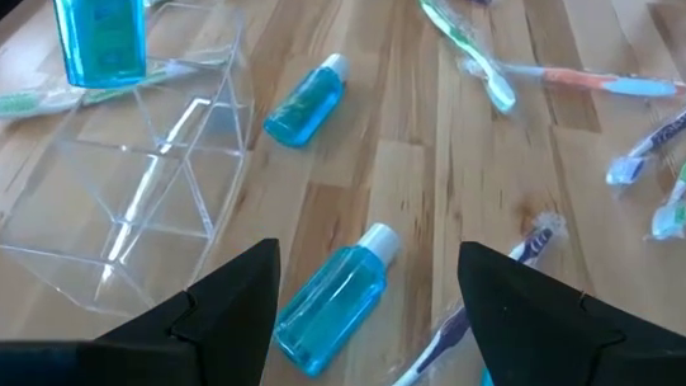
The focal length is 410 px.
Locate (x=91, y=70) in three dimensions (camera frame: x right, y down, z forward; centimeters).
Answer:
(-11.6, -5.6, 18.5)

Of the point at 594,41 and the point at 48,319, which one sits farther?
the point at 594,41

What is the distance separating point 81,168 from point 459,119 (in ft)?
0.959

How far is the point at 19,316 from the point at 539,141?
1.229 feet

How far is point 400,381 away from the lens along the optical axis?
0.702ft

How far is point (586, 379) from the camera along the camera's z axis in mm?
61

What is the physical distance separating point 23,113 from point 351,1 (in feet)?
1.063

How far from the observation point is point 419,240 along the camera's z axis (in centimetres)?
27.1

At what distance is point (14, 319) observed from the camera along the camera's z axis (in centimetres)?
22.5

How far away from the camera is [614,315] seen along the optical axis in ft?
0.220

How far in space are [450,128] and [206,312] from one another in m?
0.298

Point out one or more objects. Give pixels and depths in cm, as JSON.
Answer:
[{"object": "toothbrushing station", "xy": [133, 197], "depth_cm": 27.7}, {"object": "loose bottle", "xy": [332, 295], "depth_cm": 22.9}]

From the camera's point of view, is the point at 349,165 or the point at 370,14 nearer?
the point at 349,165

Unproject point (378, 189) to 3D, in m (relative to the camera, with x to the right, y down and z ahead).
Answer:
(0.025, -0.002, 0.294)

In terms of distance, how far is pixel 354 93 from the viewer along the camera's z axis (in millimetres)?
354

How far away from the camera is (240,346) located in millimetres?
74

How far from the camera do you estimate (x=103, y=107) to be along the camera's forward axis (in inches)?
12.80

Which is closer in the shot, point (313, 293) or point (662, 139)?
point (313, 293)
